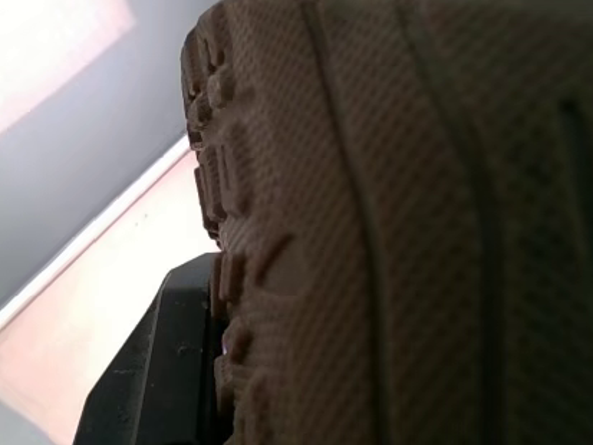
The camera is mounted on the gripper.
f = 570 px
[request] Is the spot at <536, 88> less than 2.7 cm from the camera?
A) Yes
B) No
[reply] B
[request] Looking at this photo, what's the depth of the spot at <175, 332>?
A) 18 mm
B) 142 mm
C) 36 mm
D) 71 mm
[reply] D
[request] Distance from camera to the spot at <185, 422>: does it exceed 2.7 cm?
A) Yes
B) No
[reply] A
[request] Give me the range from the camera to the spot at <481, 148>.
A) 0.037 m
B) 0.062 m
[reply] B
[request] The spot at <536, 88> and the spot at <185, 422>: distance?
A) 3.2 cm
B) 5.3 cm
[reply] B
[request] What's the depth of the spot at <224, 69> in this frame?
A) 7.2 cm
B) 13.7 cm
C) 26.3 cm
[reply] A
